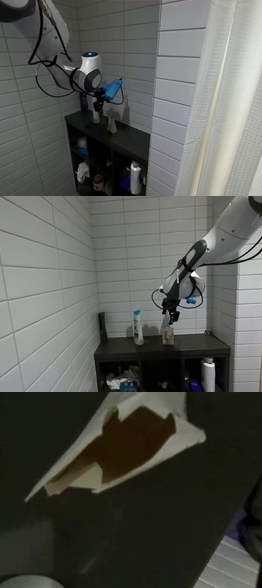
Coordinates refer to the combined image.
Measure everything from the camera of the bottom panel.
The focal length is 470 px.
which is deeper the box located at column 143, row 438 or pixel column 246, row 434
pixel column 246, row 434
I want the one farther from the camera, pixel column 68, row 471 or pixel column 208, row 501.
pixel column 208, row 501
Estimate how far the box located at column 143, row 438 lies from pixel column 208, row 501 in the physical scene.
11.6 centimetres
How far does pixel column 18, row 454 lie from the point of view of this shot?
34.5 centimetres
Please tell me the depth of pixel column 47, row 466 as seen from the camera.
34.1 centimetres
